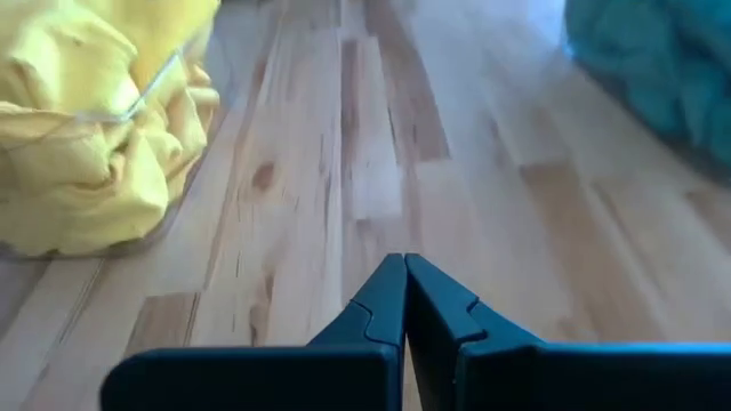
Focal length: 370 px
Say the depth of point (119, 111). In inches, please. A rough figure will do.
Close to 9 inches.

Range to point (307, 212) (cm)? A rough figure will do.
It's about 28 centimetres away.

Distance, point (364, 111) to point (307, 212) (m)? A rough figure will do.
It's about 0.13 metres.

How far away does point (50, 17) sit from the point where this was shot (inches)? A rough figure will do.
Its depth is about 8 inches.

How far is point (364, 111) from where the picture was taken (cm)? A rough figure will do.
Around 35 centimetres.

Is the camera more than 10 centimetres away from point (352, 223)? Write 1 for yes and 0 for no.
1

